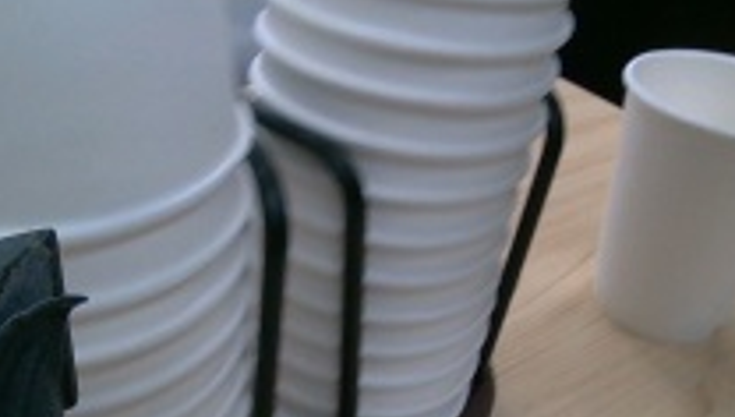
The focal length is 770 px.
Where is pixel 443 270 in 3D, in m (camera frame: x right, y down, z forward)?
(0.022, 0.018, 0.224)

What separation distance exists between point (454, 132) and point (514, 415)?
145mm

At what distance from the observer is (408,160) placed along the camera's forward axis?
0.657ft

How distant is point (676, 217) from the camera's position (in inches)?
12.04

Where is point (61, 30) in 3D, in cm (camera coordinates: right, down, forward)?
(-4.8, -2.8, 12.2)

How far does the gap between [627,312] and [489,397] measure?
94 mm

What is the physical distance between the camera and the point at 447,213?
0.213m

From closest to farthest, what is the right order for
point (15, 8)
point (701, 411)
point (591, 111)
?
1. point (15, 8)
2. point (701, 411)
3. point (591, 111)

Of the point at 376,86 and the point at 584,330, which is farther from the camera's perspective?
the point at 584,330

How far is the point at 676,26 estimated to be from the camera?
4.158ft

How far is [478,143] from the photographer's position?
20.2 centimetres

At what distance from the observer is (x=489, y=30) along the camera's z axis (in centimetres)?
18.6

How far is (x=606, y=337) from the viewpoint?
1.123 feet

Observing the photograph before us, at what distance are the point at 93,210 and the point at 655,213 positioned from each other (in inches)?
9.52

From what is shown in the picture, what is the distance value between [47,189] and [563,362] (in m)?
0.249

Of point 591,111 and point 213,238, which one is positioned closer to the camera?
point 213,238

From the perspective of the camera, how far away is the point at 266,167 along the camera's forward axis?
0.184m

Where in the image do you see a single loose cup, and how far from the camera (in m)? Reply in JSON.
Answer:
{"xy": [712, 192], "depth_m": 0.291}
